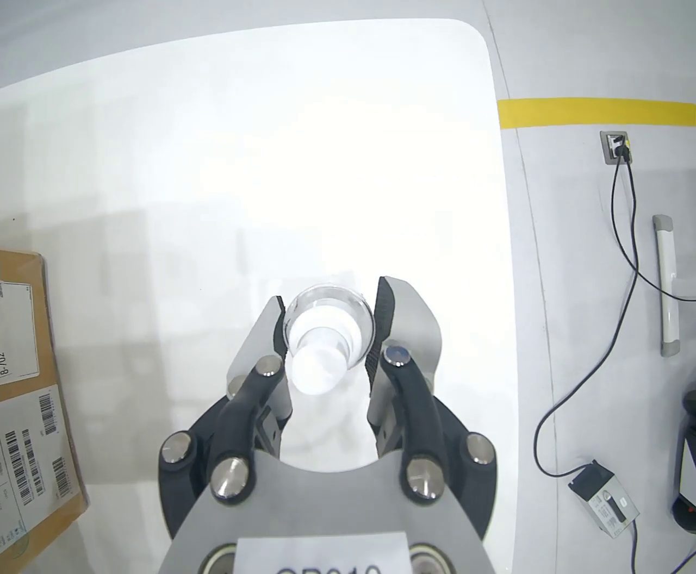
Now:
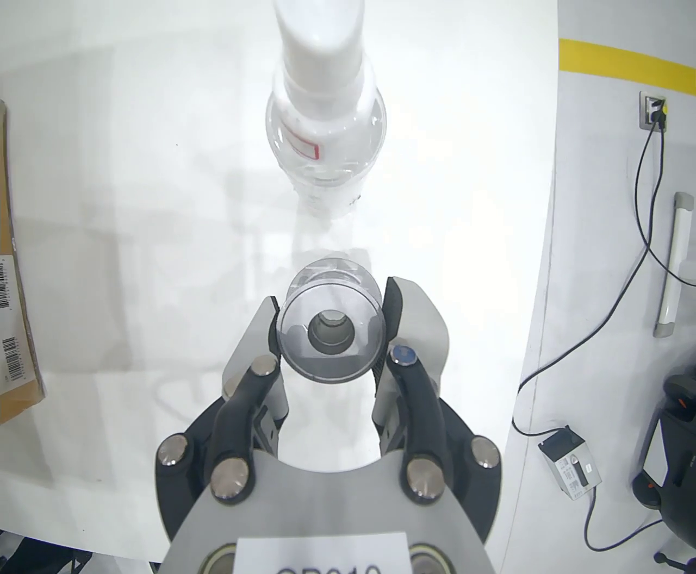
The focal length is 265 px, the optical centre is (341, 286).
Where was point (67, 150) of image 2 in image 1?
[108, 292]
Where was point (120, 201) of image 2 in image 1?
[156, 332]
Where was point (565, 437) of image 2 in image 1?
[593, 472]
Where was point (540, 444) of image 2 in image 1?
[570, 484]
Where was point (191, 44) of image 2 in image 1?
[208, 203]
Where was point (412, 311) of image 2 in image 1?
moved
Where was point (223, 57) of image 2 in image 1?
[235, 212]
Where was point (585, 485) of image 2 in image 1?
[623, 520]
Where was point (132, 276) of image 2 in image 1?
[168, 394]
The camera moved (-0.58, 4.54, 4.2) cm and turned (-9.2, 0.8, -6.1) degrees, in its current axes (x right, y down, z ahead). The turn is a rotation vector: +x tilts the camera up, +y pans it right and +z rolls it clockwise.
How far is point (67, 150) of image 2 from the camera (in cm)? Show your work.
Match in image 1: (108, 292)
Lens distortion: too large to triangulate
Depth: about 16.8 cm
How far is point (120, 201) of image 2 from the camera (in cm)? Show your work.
Match in image 1: (156, 332)
Lens distortion: too large to triangulate
Depth: about 17.5 cm
